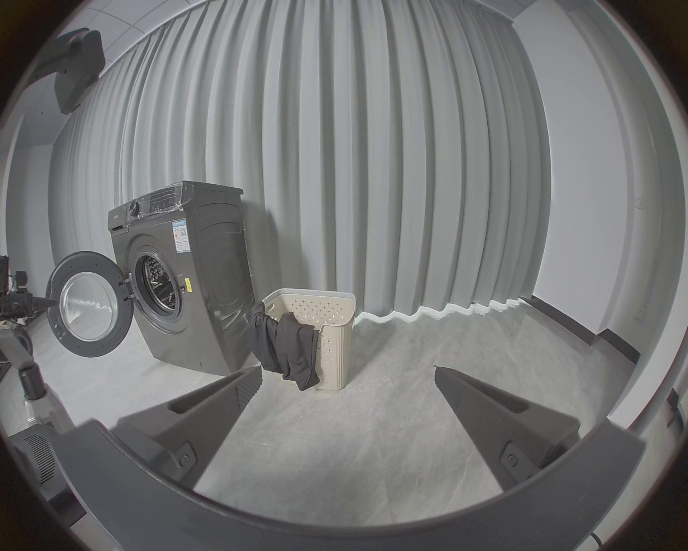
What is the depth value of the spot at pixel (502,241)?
41.3 inches.

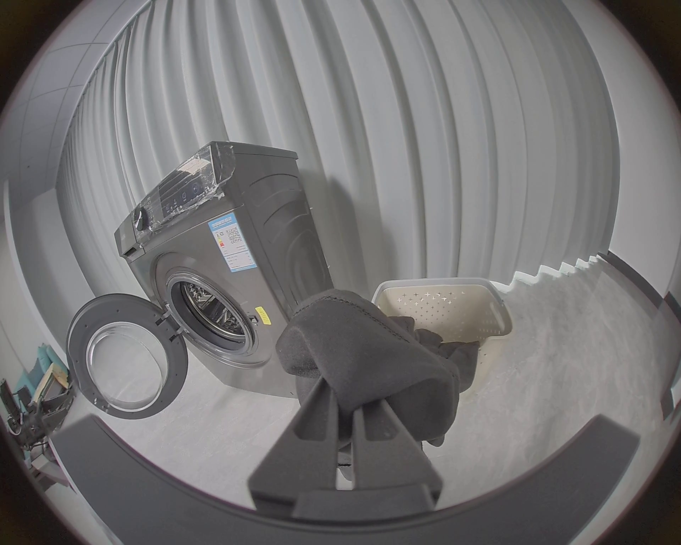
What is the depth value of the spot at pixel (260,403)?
26.0 inches.

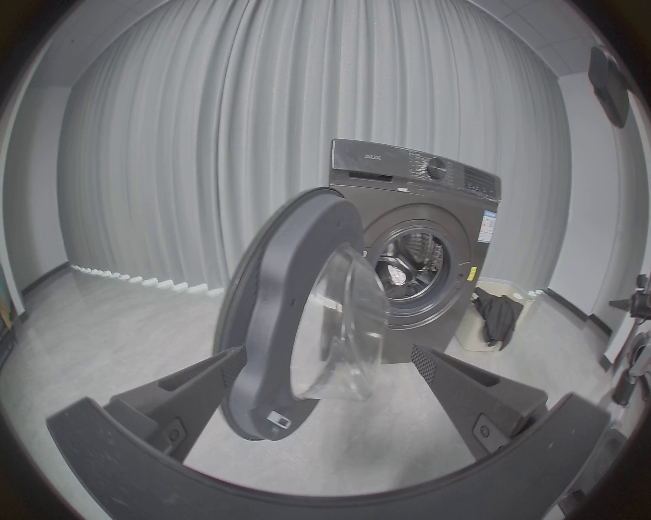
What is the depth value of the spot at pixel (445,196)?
17.6 inches.

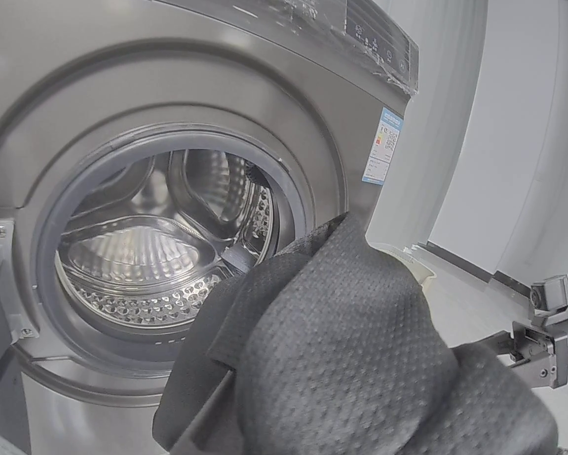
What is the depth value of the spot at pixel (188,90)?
7.6 inches.

